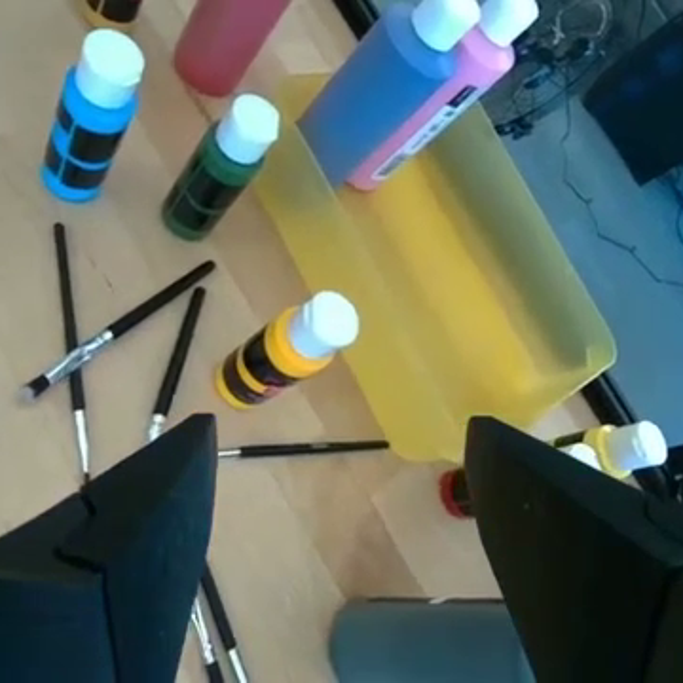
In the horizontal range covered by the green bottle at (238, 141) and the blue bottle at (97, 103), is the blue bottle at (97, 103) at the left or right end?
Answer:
Left.
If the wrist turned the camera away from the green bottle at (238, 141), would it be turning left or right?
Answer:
Right.
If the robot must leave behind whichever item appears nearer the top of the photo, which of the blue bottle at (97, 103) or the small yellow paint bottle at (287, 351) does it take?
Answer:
The small yellow paint bottle.
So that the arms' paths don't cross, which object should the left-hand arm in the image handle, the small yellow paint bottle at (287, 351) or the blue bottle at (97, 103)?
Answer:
The blue bottle.
